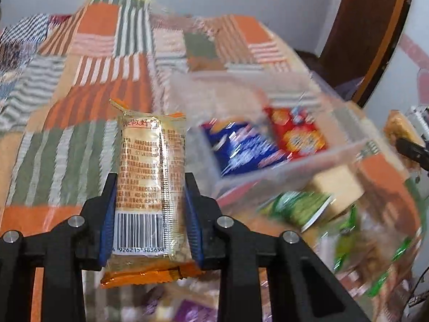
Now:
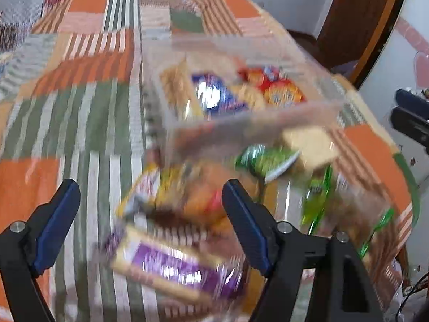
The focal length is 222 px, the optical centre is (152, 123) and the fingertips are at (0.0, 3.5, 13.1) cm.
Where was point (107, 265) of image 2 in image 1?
out of view
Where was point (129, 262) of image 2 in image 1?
[171, 318]
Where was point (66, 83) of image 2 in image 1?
[82, 117]
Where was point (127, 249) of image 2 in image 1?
[169, 306]
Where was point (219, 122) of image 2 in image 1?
[260, 177]
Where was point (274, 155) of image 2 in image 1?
[311, 203]
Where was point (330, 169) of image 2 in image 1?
[354, 208]
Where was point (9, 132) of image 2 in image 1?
[19, 169]
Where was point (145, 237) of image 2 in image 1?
[188, 294]
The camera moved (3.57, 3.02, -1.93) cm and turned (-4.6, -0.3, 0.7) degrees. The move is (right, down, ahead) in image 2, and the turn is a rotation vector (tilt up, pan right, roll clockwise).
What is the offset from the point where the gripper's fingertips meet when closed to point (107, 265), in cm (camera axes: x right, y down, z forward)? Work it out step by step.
In image 1: out of view, so can't triangulate
Estimated depth: about 16.6 cm
Right of the camera: about -4.0 cm
Down from the camera: about 12.7 cm
Offset = (right, down, depth) - fingertips = (-4.0, 12.7, 16.6) - (0.0, 3.5, 13.1) = (-4.0, 9.2, 3.5) cm
Is that point where the fingertips would close? no
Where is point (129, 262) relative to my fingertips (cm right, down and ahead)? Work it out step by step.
In image 1: (171, 318)
Lens distortion: too large to triangulate
Estimated depth: about 15.2 cm
Right of the camera: about -1.8 cm
Down from the camera: about 11.1 cm
Offset = (right, down, depth) - fingertips = (-1.8, 11.1, 15.2) - (0.0, 3.5, 13.1) = (-1.8, 7.6, 2.1) cm
Is that point where the fingertips would close? no
